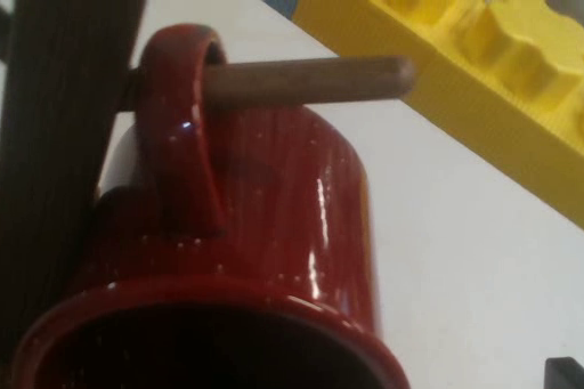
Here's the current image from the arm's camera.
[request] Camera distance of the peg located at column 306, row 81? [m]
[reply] 0.148
